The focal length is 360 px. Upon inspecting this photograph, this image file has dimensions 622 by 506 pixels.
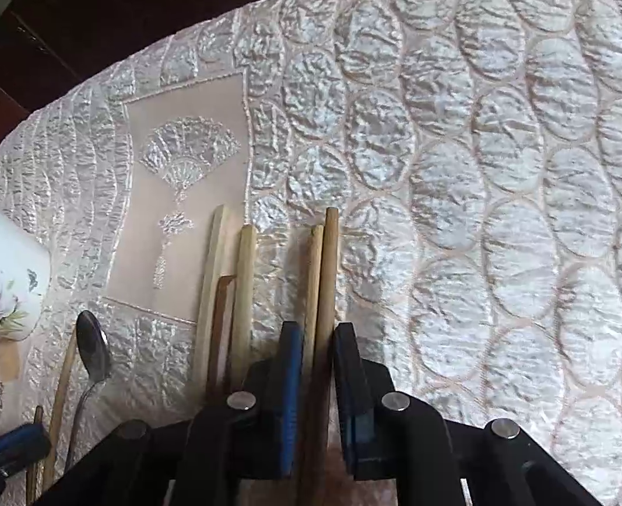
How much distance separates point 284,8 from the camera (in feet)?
0.495

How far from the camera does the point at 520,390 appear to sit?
10.1cm

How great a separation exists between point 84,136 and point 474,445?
0.300 metres

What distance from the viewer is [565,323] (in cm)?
10.2

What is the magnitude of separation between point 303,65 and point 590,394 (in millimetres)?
182

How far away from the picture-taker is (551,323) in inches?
4.12

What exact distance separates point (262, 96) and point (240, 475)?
16.0 cm

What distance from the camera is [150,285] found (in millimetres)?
180

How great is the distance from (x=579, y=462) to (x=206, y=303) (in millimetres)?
168

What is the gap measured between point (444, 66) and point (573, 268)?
0.097 meters

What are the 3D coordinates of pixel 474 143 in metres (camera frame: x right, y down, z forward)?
(0.067, -0.044, 0.131)

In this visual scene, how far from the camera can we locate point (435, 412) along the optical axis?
0.074 metres

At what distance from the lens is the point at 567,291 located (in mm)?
105

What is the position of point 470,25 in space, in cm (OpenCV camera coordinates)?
(6.8, -9.6, 11.9)

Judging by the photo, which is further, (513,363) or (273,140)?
(273,140)

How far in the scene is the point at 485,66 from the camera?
0.121m

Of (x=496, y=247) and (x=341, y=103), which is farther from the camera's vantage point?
(x=341, y=103)

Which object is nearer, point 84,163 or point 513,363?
point 513,363

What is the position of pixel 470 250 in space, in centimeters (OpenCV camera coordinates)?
(6.0, -0.1, 12.5)

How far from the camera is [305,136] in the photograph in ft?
0.526

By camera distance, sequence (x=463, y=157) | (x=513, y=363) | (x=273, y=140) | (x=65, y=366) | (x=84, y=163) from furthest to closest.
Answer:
(x=84, y=163), (x=65, y=366), (x=273, y=140), (x=463, y=157), (x=513, y=363)

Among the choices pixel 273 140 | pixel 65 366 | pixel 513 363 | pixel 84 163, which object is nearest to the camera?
pixel 513 363

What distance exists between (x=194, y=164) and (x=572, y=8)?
0.211 m
